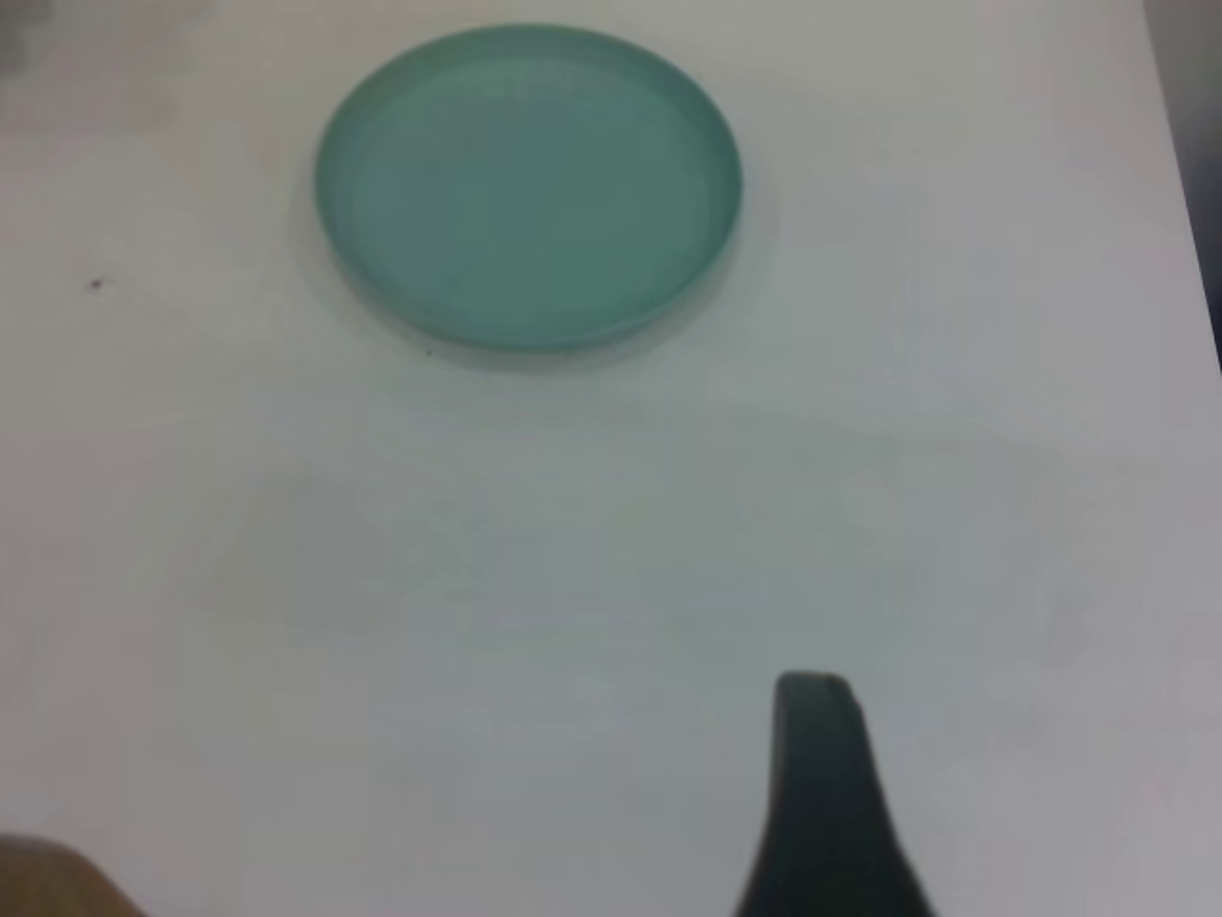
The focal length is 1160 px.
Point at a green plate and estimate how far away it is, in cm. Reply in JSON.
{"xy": [527, 186], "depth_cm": 57.6}
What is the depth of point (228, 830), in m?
0.414
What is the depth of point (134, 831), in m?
0.412
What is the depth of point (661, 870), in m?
0.413
